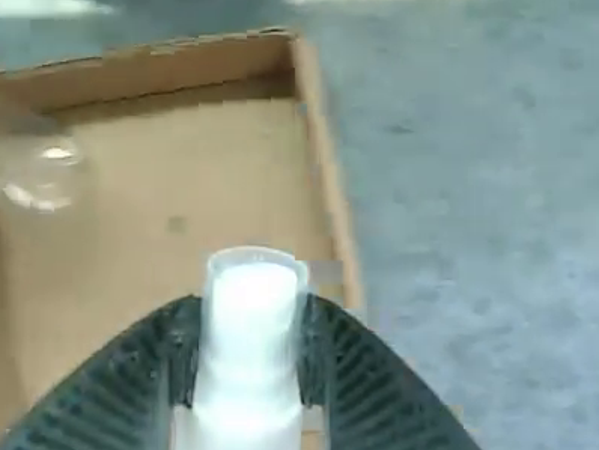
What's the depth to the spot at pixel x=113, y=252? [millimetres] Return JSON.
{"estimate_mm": 283}
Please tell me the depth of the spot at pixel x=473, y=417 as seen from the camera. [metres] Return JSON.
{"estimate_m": 0.27}
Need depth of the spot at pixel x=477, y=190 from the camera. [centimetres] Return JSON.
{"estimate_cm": 27}
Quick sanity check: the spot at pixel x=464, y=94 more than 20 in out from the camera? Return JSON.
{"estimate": false}
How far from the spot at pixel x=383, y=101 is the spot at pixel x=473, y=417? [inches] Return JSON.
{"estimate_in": 5}
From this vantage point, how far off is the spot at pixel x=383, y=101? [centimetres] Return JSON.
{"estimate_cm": 28}
